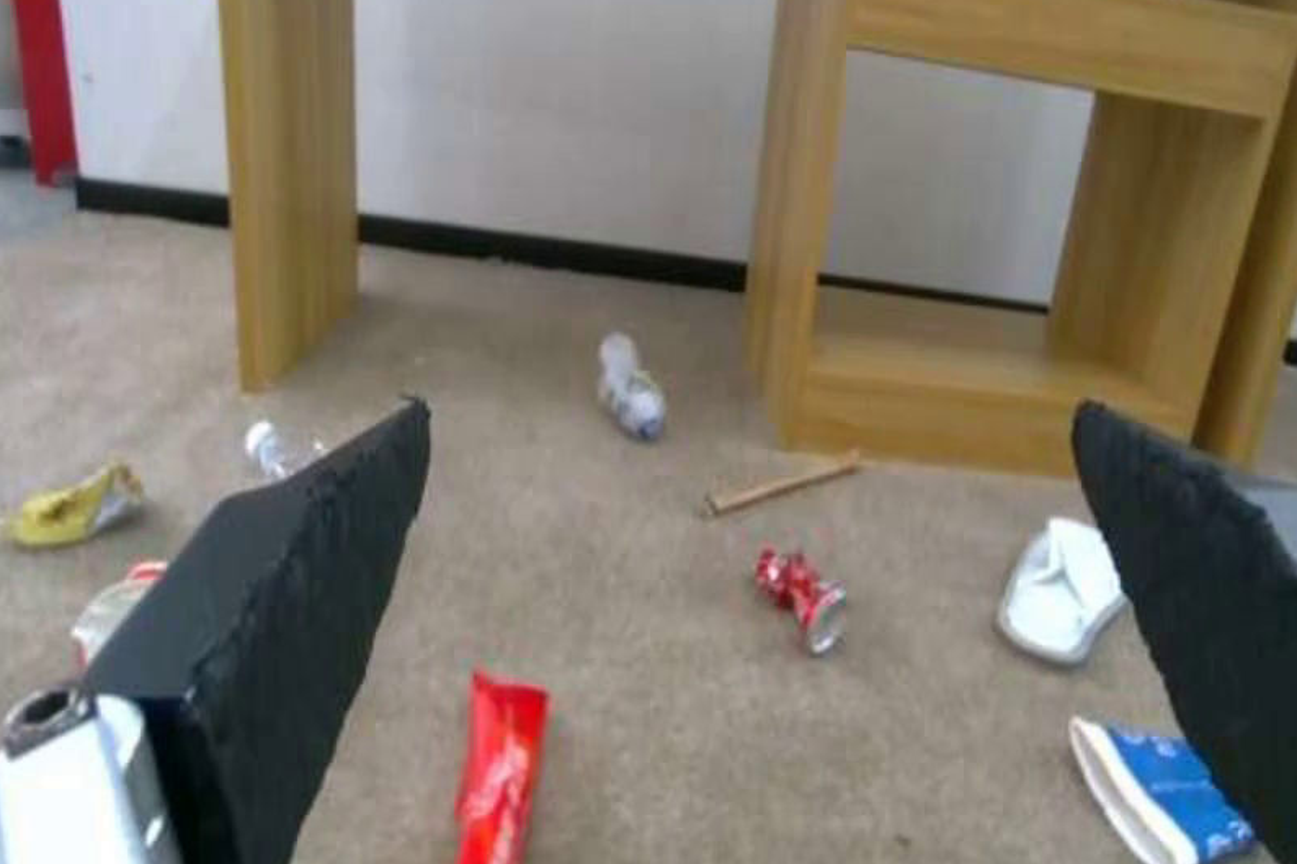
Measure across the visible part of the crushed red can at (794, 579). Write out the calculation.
Physical size ≈ 10.1 cm
Edges: (771, 547), (839, 639)
Size in pixels = √((839 - 771)² + (639 - 547)²) = 114 px
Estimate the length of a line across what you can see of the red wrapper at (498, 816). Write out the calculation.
Physical size ≈ 4.4 cm
Edges: (456, 811), (528, 820)
Size in pixels = √((528 - 456)² + (820 - 811)²) = 73 px
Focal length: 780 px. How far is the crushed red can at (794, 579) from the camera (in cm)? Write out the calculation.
Depth = focal length · physical size / size in pixels = 780 · 10.1 / 114 = 69.1 cm
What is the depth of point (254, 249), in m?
0.918
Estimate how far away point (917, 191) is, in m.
1.596
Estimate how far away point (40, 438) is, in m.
0.804
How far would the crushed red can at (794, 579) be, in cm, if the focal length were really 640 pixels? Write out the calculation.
Depth = focal length · physical size / size in pixels = 640 · 10.1 / 114 = 56.7 cm
